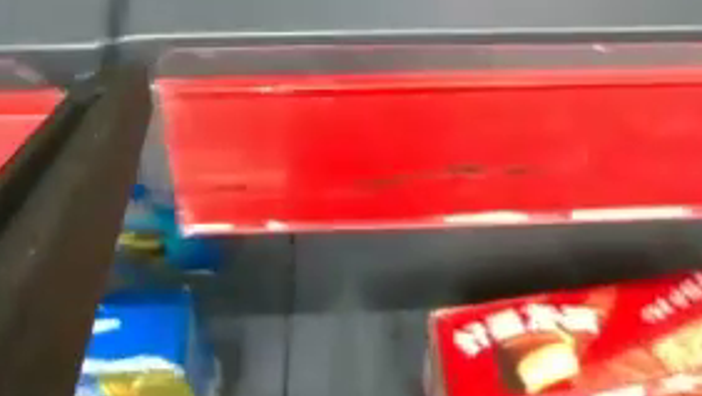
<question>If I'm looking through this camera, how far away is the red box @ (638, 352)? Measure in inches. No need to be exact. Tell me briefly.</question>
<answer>Approximately 18in.</answer>
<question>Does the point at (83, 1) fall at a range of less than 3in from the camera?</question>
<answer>no</answer>
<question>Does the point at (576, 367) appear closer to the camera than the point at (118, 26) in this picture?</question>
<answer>no</answer>
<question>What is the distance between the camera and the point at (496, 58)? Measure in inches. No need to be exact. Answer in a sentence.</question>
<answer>It's about 7in away.</answer>
